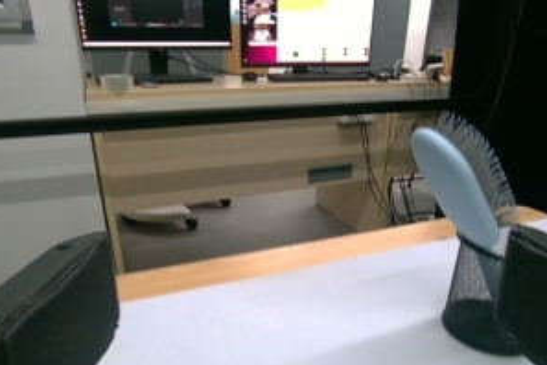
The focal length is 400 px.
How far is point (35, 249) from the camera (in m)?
1.359
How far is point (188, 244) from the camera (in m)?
1.926
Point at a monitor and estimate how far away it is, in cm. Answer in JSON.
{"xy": [301, 34], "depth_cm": 174.8}
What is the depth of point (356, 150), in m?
1.706
